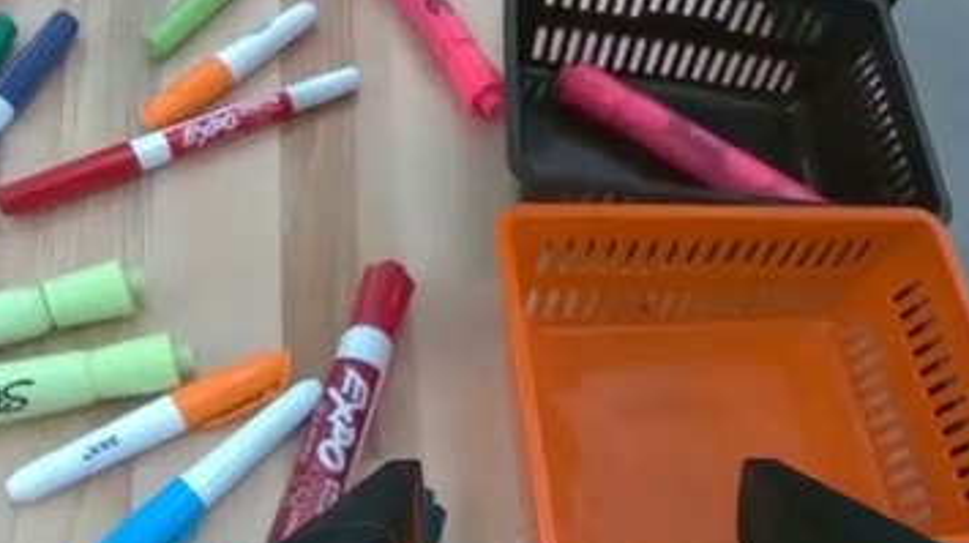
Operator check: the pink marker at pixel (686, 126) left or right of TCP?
right
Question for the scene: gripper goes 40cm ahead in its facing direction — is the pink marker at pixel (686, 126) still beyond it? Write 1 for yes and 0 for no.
0
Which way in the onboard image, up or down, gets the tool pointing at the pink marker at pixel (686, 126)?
up
